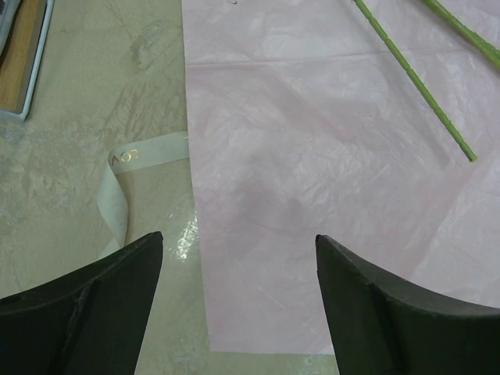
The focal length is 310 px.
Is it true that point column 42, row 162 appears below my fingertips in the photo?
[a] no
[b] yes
a
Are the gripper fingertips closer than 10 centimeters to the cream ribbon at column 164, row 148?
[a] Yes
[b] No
b
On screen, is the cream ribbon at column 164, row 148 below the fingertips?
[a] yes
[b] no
b
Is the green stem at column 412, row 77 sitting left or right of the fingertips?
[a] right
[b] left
a
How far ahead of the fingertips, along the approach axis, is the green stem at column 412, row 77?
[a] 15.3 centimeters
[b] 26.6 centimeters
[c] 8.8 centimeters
a
